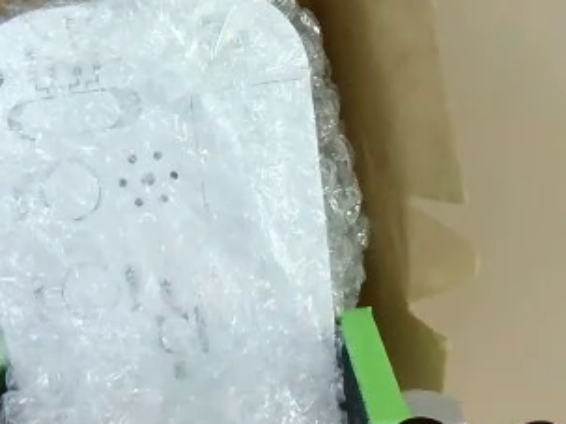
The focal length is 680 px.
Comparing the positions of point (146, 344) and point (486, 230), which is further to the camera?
point (486, 230)

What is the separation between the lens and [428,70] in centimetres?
12.9

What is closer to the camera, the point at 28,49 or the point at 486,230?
the point at 28,49

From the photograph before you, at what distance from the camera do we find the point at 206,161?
0.395ft

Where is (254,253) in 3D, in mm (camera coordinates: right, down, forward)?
(-5, 8, 125)

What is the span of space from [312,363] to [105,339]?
0.131 ft

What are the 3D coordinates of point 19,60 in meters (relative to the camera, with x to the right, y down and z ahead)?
(-0.047, -0.027, 0.112)

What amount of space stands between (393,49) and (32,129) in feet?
0.242

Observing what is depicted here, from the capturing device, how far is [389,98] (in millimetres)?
144

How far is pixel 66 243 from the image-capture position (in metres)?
0.119

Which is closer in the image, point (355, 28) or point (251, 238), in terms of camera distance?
point (251, 238)

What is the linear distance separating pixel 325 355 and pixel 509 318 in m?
0.139

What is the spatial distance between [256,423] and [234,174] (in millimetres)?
49

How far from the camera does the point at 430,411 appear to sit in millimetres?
118

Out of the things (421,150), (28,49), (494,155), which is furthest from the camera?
(494,155)

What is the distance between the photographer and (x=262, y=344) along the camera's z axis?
0.420ft

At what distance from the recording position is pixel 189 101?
0.388 feet

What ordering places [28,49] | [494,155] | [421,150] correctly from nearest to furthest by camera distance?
[28,49] → [421,150] → [494,155]

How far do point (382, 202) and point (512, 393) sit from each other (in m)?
0.144

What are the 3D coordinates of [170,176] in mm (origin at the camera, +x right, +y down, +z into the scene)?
(-20, -6, 120)

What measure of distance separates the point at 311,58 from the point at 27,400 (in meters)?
0.085

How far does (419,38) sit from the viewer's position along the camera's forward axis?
0.421 feet

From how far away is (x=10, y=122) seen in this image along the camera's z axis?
11.4 centimetres
